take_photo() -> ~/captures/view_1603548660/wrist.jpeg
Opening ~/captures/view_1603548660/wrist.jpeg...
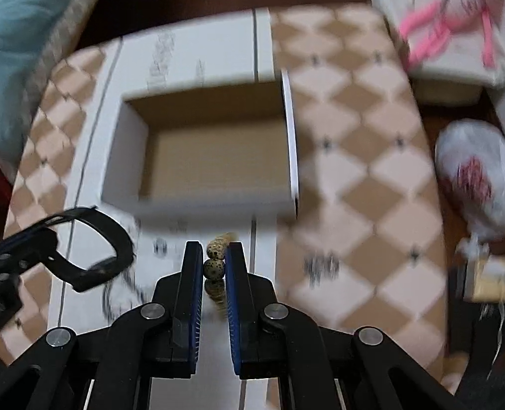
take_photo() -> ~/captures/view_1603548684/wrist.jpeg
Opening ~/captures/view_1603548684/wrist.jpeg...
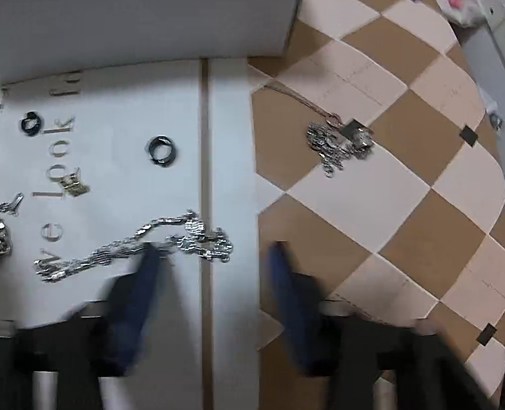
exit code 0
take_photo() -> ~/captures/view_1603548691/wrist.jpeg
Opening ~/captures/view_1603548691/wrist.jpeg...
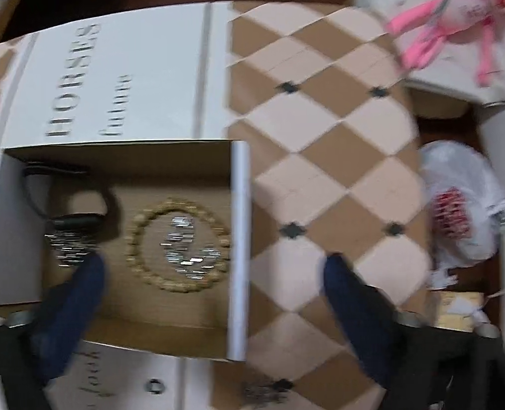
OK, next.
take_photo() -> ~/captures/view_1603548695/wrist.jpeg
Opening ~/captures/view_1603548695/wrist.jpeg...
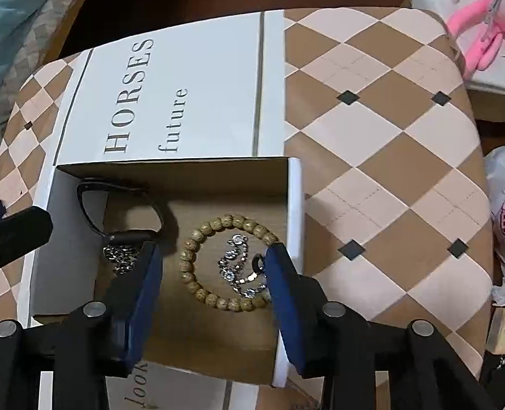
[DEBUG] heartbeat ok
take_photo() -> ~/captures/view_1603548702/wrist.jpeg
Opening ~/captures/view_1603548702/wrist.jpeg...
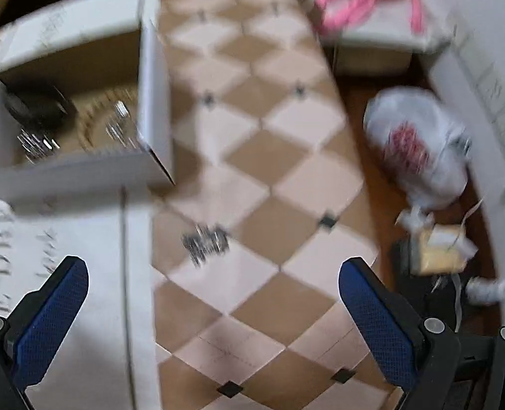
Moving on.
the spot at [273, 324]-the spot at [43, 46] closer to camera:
spot at [273, 324]
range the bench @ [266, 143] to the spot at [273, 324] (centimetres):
14.2
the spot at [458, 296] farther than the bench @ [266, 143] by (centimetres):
34.4
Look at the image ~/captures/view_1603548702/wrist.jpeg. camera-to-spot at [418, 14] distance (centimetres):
56.4
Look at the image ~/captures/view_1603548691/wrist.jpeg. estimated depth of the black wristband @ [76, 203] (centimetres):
22.6
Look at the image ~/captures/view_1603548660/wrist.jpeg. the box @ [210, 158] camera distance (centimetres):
33.0
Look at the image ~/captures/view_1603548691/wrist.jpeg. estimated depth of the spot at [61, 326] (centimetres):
7.2
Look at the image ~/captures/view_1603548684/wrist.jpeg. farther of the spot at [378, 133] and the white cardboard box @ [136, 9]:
spot at [378, 133]
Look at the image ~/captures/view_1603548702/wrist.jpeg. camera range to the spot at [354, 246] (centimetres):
22.7
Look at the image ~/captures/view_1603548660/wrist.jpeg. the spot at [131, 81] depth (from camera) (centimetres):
39.1
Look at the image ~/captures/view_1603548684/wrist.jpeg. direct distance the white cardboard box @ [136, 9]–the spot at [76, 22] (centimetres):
2.9
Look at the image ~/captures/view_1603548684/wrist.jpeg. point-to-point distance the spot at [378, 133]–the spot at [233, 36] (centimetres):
8.8
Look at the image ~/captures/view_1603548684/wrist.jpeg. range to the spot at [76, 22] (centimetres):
10.2
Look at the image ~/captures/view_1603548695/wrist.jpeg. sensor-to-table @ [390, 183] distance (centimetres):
21.0
